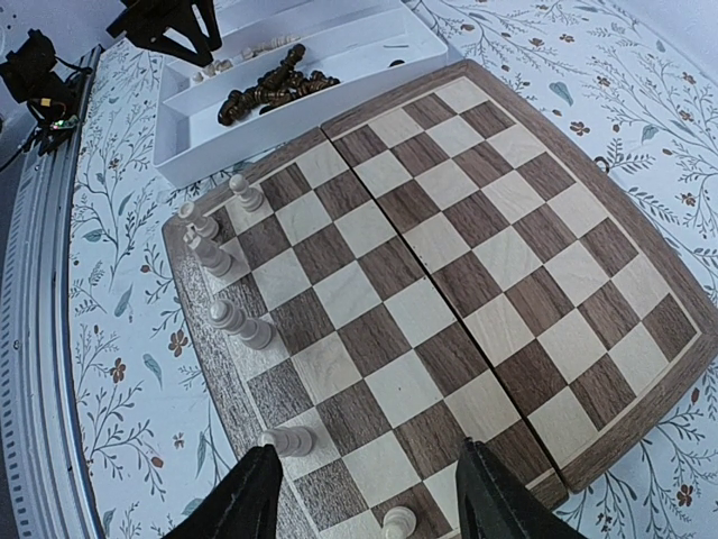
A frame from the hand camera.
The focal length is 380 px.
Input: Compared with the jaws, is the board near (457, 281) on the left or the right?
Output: right
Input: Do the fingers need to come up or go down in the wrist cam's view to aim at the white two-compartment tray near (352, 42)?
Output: up
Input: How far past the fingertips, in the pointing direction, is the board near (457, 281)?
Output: approx. 11.9cm
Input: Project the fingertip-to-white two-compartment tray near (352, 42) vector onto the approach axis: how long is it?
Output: approx. 34.2cm
